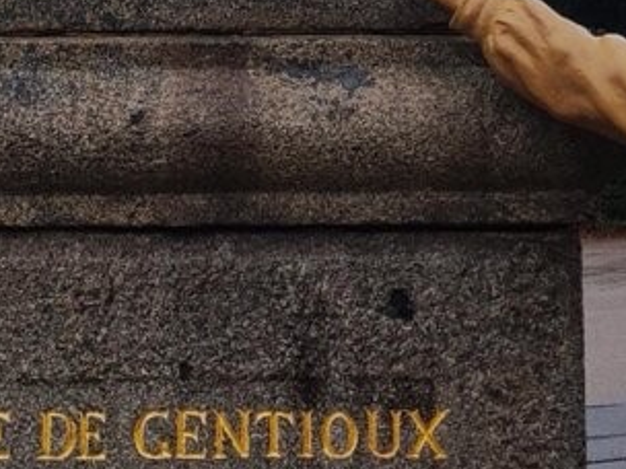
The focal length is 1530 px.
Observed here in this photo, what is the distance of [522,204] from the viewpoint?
309cm

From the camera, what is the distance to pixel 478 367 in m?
3.08

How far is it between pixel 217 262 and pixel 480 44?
0.68 meters

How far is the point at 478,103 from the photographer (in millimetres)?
3037

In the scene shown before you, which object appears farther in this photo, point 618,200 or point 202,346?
point 618,200

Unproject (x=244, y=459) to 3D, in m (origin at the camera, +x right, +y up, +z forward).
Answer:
(-0.14, -0.45, 3.10)

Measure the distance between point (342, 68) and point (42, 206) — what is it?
661mm

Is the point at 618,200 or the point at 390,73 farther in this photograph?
the point at 618,200

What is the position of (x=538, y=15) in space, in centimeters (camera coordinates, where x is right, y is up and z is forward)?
(43, 42, 291)

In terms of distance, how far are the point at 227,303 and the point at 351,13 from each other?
666 mm

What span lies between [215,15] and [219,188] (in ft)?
1.30

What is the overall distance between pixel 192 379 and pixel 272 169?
0.45 m

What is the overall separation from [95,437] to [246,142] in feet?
2.18

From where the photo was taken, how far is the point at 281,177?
3.05 m

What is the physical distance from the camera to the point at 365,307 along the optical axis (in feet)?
10.1

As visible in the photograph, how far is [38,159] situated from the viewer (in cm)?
305

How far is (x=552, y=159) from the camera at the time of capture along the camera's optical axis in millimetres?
3041

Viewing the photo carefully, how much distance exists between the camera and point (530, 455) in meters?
3.08

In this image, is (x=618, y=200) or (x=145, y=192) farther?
(x=618, y=200)

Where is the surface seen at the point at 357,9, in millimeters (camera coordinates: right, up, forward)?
(93, 474, 3220)

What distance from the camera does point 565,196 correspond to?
3.09 metres
